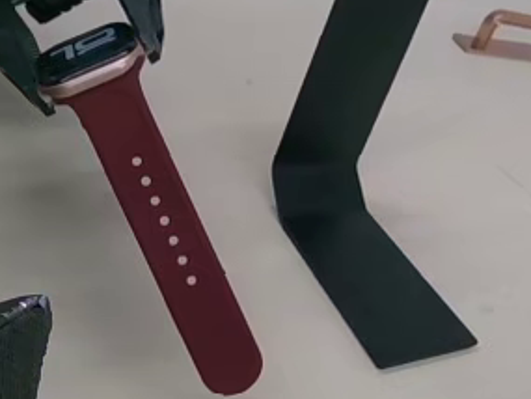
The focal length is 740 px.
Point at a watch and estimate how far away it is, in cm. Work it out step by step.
Location: (88, 75)
Endpoints: (79, 38), (216, 392)
Span in pixels = sqrt((216 - 79)^2 + (392 - 38)^2) = 380 px
Actual span: about 12.5 cm
Depth = focal length * actual span / span in pixels = 740 * 12.5 / 380 = 24.3 cm
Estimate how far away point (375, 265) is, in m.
0.346
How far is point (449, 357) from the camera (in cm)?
31.1
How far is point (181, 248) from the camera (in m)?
0.234
